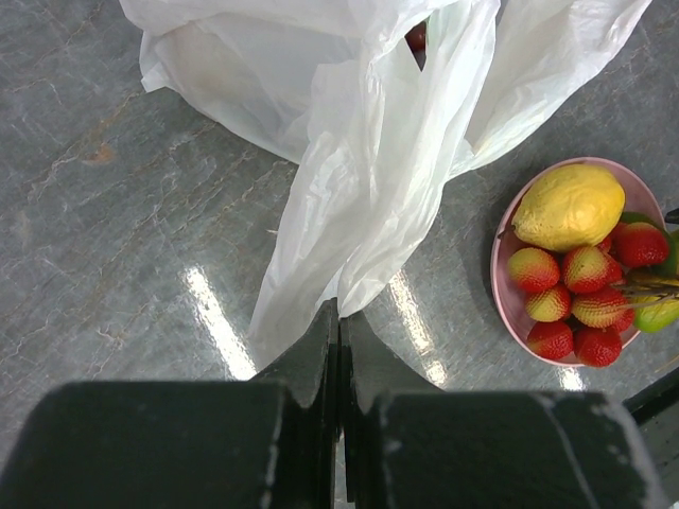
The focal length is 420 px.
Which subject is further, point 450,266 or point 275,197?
point 450,266

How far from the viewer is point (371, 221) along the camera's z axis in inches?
5.48

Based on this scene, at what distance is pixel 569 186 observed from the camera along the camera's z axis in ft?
1.085

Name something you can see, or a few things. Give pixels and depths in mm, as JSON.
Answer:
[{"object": "plastic bag", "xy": [361, 180], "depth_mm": 146}]

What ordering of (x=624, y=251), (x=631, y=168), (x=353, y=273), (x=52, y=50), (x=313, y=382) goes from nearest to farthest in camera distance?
(x=313, y=382) < (x=353, y=273) < (x=52, y=50) < (x=624, y=251) < (x=631, y=168)

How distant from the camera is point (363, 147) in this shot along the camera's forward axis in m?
0.145

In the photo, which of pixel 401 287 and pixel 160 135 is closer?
pixel 160 135

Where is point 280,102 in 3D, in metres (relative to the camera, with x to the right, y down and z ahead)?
(-0.049, -0.115, 0.311)

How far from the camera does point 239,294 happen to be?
0.345m

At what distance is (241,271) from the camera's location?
0.344 meters

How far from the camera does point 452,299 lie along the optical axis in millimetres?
392

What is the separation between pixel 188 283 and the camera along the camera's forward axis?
0.335 m

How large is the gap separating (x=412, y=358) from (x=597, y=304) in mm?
162

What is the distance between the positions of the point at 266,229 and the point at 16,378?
220 mm

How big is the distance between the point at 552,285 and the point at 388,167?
257 millimetres

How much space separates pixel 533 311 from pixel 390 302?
121 mm

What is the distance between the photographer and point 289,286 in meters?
0.165

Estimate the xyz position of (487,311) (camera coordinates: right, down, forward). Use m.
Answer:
(0.137, 0.053, 0.402)
